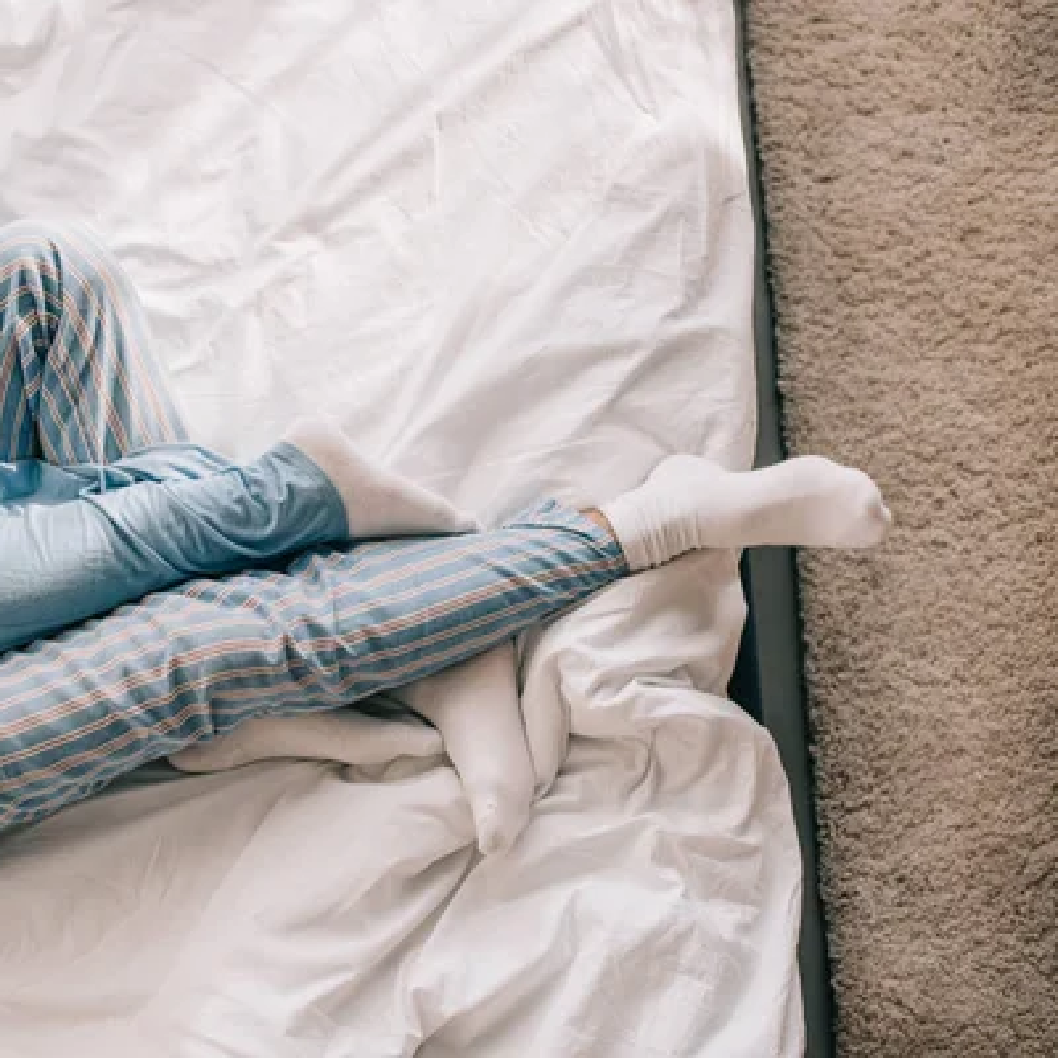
### How wide does the hand have to open to take the white sock near x=747, y=509?
0.08 metres

### How far does the camera sit from the white sock near x=747, y=509?
2.59 metres

